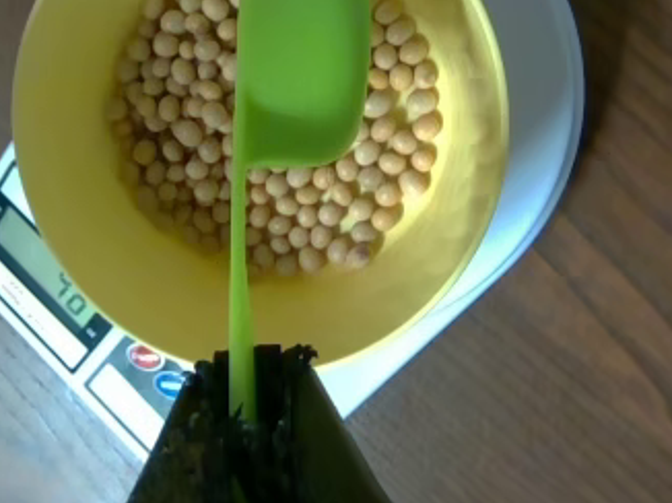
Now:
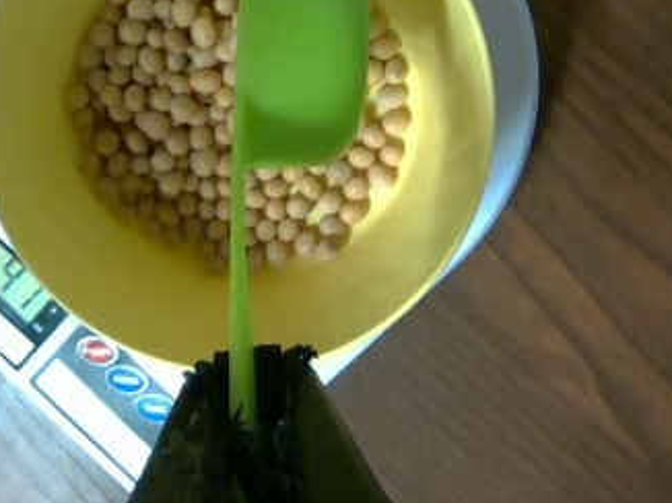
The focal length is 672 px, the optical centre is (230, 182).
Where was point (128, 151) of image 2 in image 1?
[165, 160]
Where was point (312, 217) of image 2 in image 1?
[344, 224]
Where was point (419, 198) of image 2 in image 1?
[451, 204]
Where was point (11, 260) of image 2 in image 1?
[66, 267]
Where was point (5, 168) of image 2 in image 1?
[43, 173]
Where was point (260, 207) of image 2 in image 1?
[292, 214]
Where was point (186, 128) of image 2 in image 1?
[218, 136]
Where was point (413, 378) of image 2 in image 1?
[464, 394]
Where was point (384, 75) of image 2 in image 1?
[413, 80]
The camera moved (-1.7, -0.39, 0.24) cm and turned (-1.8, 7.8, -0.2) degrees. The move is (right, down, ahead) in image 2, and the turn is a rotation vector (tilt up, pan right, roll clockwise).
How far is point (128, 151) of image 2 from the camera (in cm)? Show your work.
Match in image 1: (165, 160)
Lens distortion: small
Without the rotation = (165, 160) rotated by (1.8, -7.8, 0.2) degrees = (71, 138)
Shift in x = 71 - 128 = -57 px
Pixels from centre = 71 - 230 = -159 px
Depth = (focal length * move right - pixels from centre * move ahead) / shift = (672 * (-1.7) - (-159) * 0.24) / (-57) = (-1142.4 - (-38.16)) / (-57) = -1104.24 / (-57) = 19.4 cm
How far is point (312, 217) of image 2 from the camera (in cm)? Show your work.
Match in image 1: (344, 224)
Lens distortion: small
Without the rotation = (344, 224) rotated by (1.8, -7.8, 0.2) degrees = (251, 203)
Shift in x = 251 - 312 = -61 px
Pixels from centre = 251 - 230 = 21 px
Depth = (focal length * move right - pixels from centre * move ahead) / shift = (672 * (-1.7) - 21 * 0.24) / (-61) = (-1142.4 - 5.04) / (-61) = -1147.44 / (-61) = 18.8 cm
